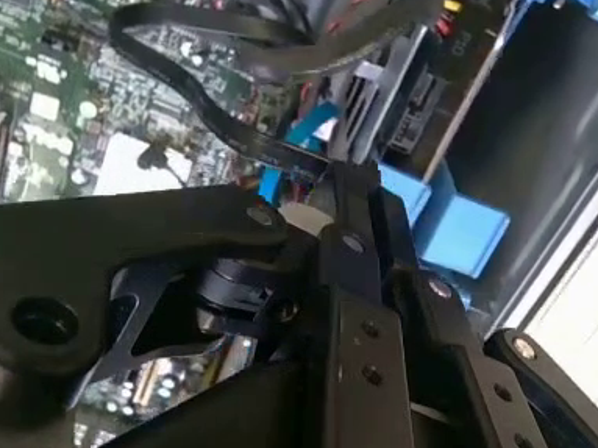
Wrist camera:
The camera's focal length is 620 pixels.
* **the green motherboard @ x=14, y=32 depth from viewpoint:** 32.5 centimetres
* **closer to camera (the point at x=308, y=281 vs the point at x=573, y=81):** the point at x=308, y=281
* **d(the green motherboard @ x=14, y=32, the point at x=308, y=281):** 28.1 centimetres
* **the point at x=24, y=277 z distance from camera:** 7.6 centimetres
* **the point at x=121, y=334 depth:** 9.4 centimetres
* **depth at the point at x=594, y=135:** 20.5 centimetres
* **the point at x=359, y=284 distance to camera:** 10.8 centimetres
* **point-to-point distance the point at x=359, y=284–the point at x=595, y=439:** 4.6 centimetres
